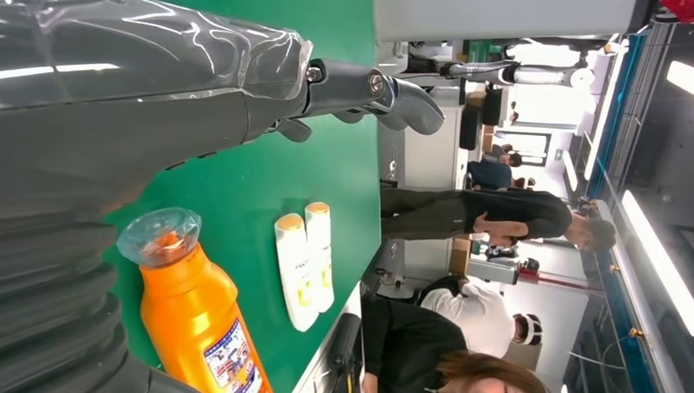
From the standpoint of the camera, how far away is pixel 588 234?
5.471 ft

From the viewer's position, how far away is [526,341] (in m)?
1.975

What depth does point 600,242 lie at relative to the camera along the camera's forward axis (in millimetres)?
1665
